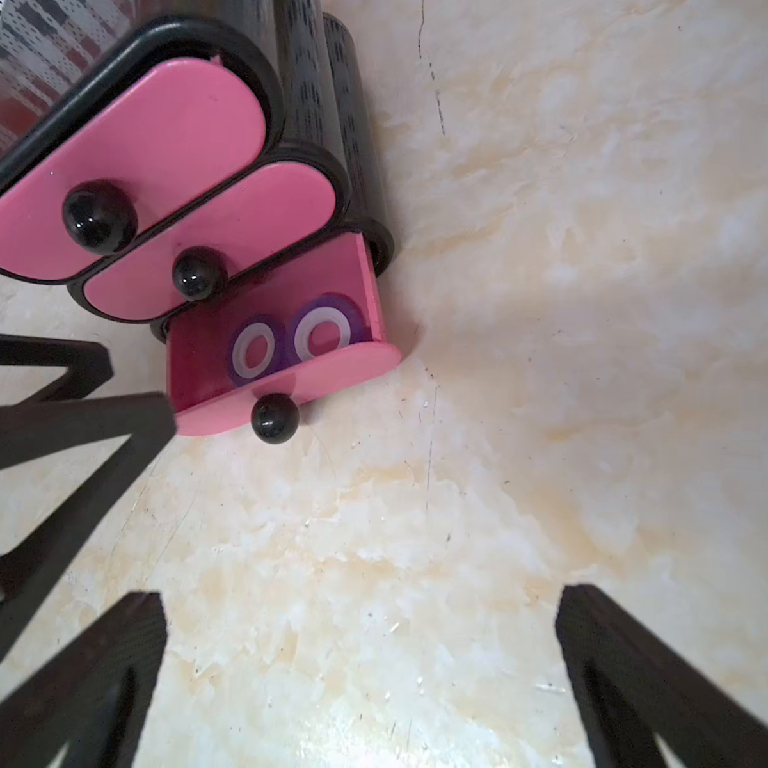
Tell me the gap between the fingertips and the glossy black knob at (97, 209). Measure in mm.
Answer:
197mm
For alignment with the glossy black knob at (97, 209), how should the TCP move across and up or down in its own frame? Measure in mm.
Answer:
left by 119mm and up by 64mm
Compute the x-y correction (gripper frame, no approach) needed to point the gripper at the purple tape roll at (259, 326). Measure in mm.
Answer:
left by 73mm and down by 23mm
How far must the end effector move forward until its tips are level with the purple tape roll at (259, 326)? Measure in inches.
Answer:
9.4in
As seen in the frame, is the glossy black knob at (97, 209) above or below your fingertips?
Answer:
above
